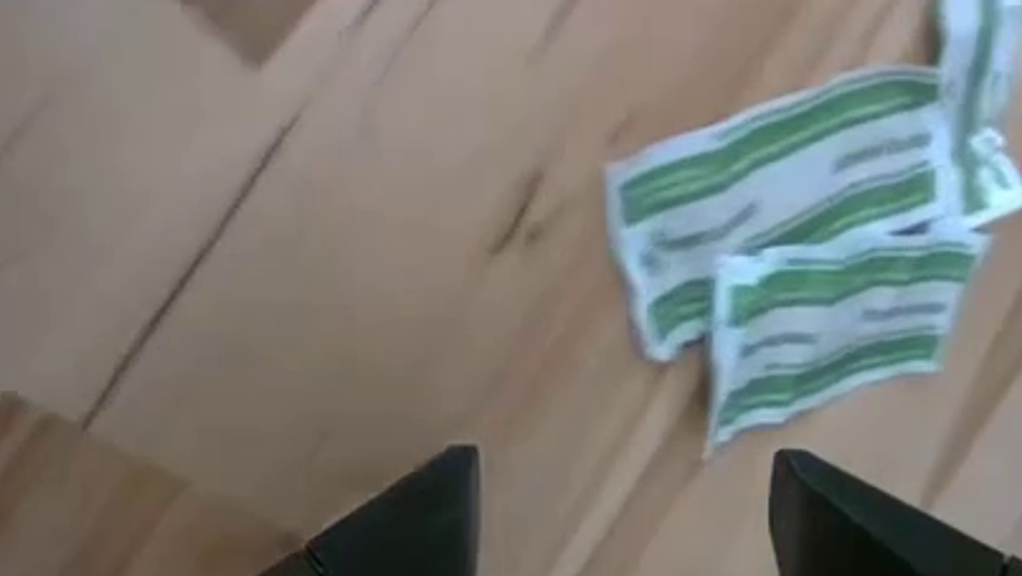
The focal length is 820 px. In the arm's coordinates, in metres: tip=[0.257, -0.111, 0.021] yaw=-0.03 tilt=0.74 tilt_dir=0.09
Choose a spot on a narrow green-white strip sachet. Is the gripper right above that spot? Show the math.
Narrow green-white strip sachet: at (835, 313)
Spot straight below the gripper: (566, 463)
Offset right in the picture ≈ 0.062 m
Offset up in the picture ≈ 0.014 m
Picture right, in the arm's axes = (cos(yaw), sin(yaw)) = (cos(-0.03), sin(-0.03)) = (1.000, -0.030)
Picture up, in the arm's axes = (-sin(yaw), cos(yaw)) = (0.030, 1.000)
Move = offset right × picture right + offset up × picture up = 0.062 × (1.000, -0.030) + 0.014 × (0.030, 1.000) = (0.062, 0.012) m
Target = tip + move = (0.257, -0.111) + (0.062, 0.012) = (0.319, -0.099) m
Length of the move = √(0.062² + 0.012²) = 0.063 m
Lined up (within 0.02 m)? 0.063 ≥ 0.02, so no
